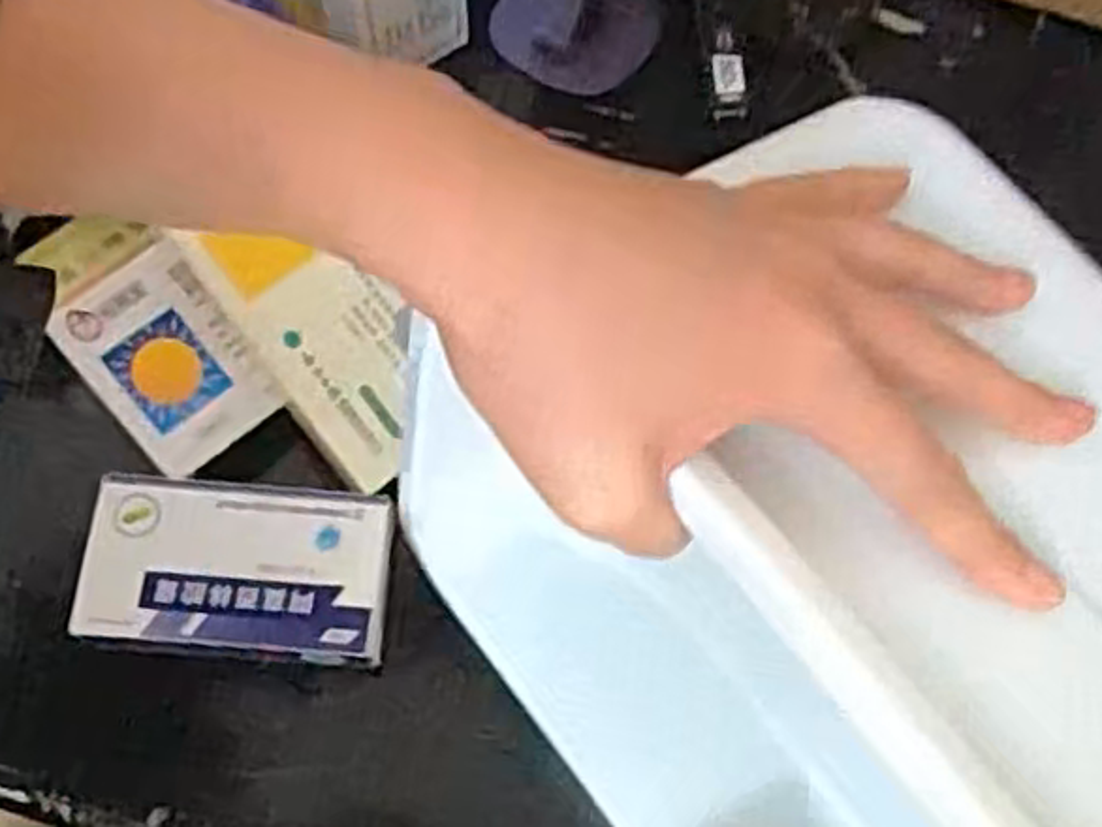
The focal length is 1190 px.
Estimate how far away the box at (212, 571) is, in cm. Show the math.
Endpoints: (80, 561), (389, 588)
Physical size ≈ 12.7 cm
Apparent size = √((389 − 80)² + (588 − 561)²) = 310 px
Distance = focal length × physical size / apparent size = 1190 × 12.7 / 310 = 48.8 cm
